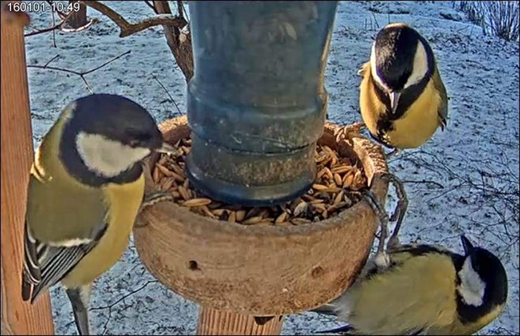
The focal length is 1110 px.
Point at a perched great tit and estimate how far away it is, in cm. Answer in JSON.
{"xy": [85, 196], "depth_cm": 52.1}
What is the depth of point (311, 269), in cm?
49.6
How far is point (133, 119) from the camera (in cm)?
48.9
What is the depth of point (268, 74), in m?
0.485
